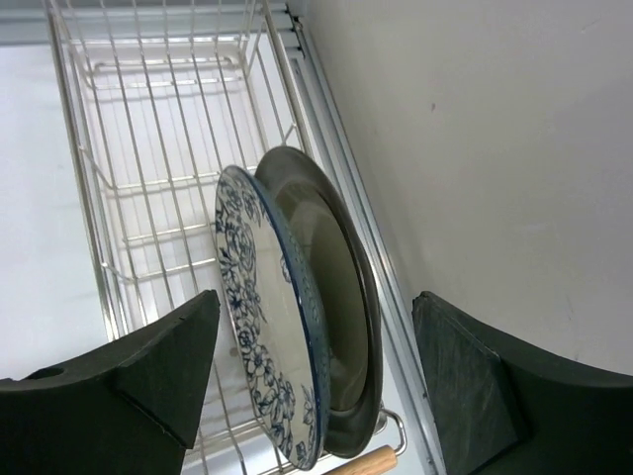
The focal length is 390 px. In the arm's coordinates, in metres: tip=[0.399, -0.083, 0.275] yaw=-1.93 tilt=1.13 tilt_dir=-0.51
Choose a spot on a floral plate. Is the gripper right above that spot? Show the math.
Floral plate: at (259, 327)
Where the gripper would land: (288, 309)
Error right in the image: about 0.009 m (as if seen from straight overhead; perspective puts the point's pixel left of the landing spot)
Error up in the image: about -0.002 m
Image right, in the arm's axes = (cos(yaw), sin(yaw)) = (cos(-1.93), sin(-1.93)) = (-0.352, -0.936)
Image up, in the arm's axes = (-sin(yaw), cos(yaw)) = (0.936, -0.352)
Move = error right * image right + error up * image up = 0.009 * (-0.352, -0.936) + (-0.002) * (0.936, -0.352) = (-0.005, -0.008) m
Goal = tip + move = (0.399, -0.083) + (-0.005, -0.008) = (0.394, -0.091) m
Distance to move = sqrt((-0.005)^2 + (-0.008)^2) = 0.009 m
Lined up (within 0.02 m)? 0.009 < 0.02, so yes
